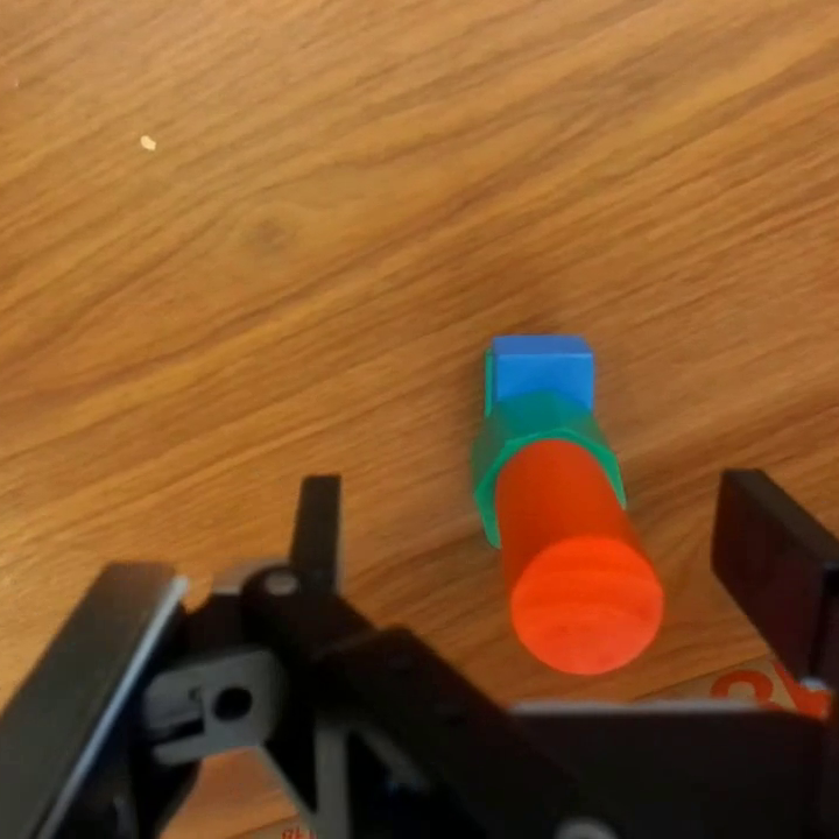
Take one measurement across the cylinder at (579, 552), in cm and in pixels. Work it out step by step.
True span ~ 3.0 cm
Edges: (507, 587), (632, 527)
Span in pixels = sqrt((632 - 507)**2 + (587 - 527)**2) = 139 px
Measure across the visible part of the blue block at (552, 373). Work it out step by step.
True span ~ 3.2 cm
Edges: (486, 375), (595, 372)
Span in pixels = sqrt((595 - 486)**2 + (375 - 372)**2) = 109 px
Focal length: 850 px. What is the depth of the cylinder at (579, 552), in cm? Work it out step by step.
Distance = focal length * true span / span in pixels = 850 * 3.0 / 139 = 18.3 cm
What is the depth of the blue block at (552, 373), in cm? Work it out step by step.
Distance = focal length * true span / span in pixels = 850 * 3.2 / 109 = 25.0 cm
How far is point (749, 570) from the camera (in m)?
0.154
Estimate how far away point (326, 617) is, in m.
0.111
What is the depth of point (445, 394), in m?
0.307
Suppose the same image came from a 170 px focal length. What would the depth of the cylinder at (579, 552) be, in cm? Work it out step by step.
Distance = focal length * true span / span in pixels = 170 * 3.0 / 139 = 3.7 cm
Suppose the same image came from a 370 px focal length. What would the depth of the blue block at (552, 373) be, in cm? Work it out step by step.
Distance = focal length * true span / span in pixels = 370 * 3.2 / 109 = 10.9 cm
